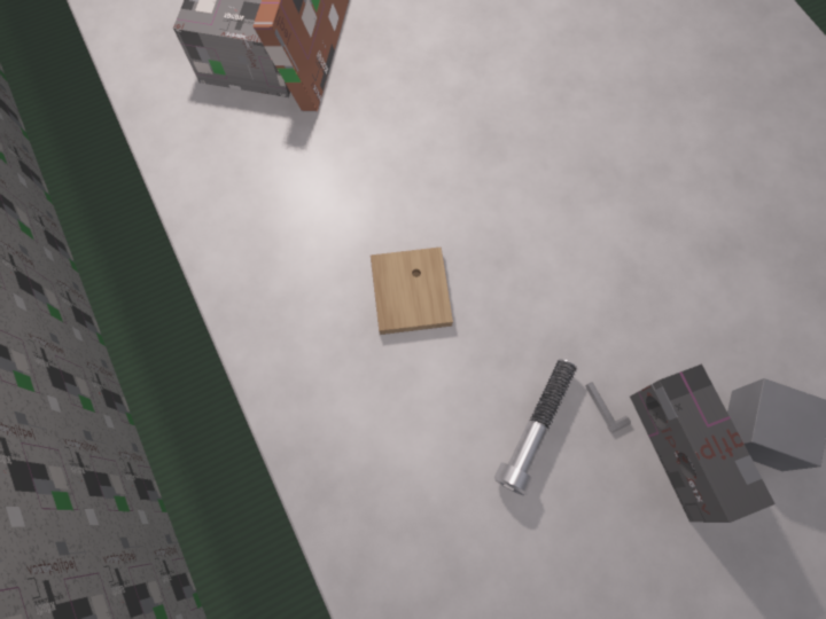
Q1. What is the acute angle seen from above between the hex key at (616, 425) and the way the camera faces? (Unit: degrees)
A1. 26

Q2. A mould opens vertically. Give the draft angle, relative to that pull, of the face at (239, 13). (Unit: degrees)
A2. 90

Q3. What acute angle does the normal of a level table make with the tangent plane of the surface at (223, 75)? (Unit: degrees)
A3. 0

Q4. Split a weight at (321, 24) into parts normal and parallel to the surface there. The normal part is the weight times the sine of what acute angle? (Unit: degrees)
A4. 12

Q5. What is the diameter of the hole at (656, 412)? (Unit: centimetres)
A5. 3

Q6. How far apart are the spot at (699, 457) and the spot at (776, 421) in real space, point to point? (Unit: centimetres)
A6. 8

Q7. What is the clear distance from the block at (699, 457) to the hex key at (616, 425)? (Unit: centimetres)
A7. 1

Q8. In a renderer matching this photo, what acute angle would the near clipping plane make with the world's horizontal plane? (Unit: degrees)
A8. 18

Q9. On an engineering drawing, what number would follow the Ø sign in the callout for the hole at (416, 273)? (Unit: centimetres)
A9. 1

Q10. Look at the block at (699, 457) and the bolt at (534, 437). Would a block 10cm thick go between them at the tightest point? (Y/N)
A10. N.

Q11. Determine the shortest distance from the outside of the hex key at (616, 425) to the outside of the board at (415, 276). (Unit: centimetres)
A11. 13

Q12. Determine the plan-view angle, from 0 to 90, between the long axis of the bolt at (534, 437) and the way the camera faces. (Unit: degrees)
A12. 27

